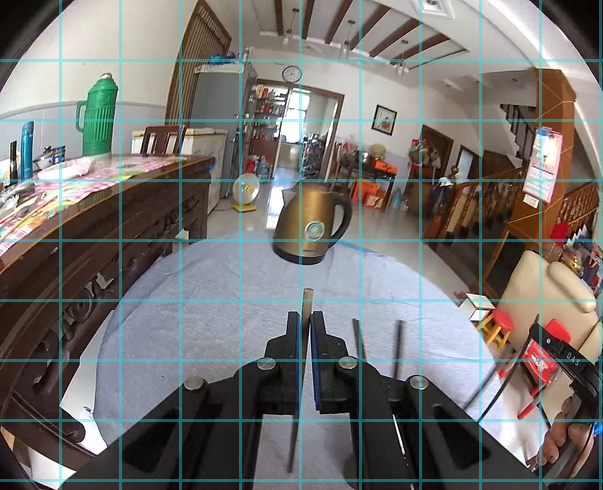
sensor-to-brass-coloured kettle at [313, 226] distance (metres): 0.574
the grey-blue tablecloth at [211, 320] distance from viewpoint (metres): 0.381
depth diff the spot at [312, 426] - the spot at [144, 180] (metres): -0.128
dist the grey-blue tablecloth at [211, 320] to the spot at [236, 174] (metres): 3.073
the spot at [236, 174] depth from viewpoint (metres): 3.056
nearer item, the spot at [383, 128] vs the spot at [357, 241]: spot at [357, 241]
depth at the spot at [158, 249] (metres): 0.520
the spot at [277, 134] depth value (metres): 4.030
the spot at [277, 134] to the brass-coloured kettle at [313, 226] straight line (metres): 4.203
